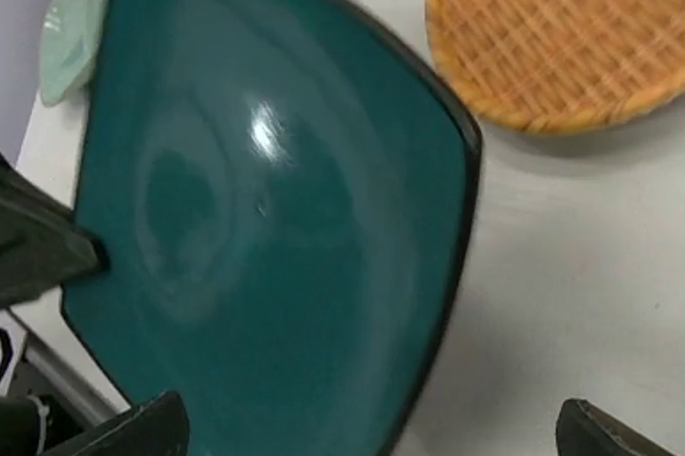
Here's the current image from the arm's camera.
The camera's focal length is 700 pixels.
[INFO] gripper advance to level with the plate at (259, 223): 3.5 inches
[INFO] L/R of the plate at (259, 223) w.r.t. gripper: left
